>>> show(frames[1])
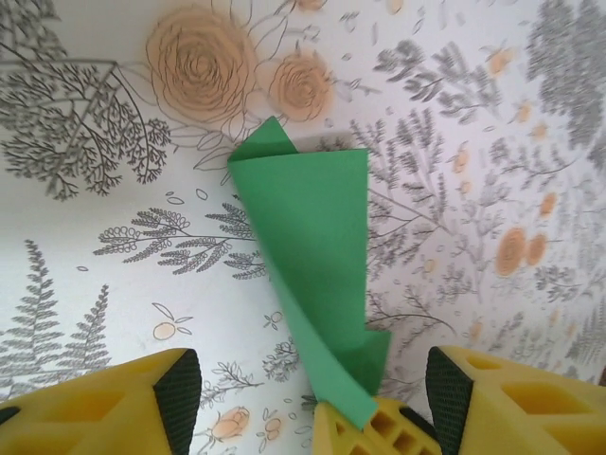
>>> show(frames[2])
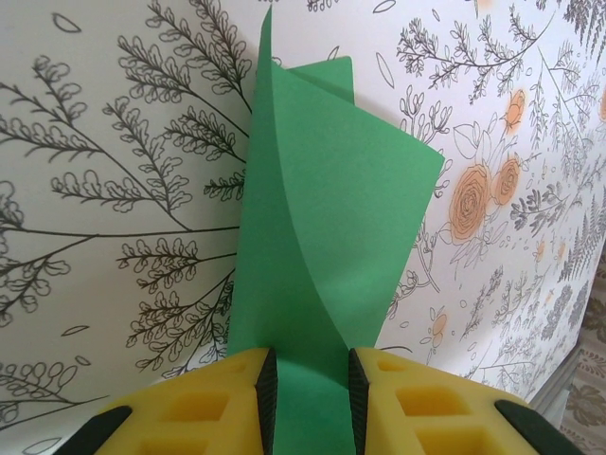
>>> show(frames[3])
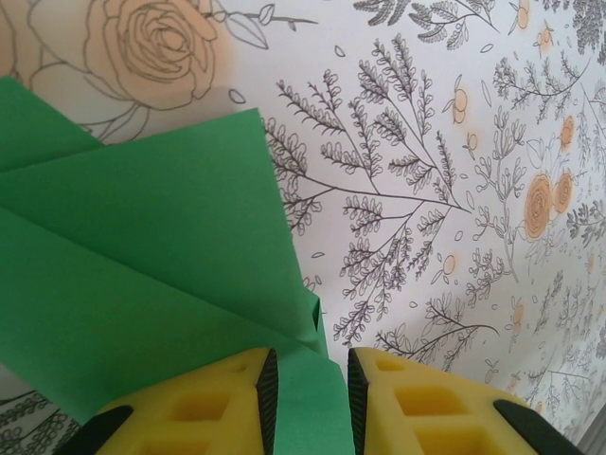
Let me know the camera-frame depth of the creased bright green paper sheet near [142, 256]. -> 78mm
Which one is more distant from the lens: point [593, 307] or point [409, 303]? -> point [593, 307]
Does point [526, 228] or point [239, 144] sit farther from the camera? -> point [526, 228]
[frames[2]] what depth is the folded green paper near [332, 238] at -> 121mm
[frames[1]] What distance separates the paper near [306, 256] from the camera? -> 172mm
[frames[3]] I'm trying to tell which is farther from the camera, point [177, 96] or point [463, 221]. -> point [463, 221]
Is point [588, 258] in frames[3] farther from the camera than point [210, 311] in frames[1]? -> yes
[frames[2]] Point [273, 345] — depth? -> 105mm
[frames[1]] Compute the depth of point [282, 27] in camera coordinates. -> 145mm
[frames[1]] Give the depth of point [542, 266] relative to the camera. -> 323mm
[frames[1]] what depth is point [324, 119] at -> 166mm
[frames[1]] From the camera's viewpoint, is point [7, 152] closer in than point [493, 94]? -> yes
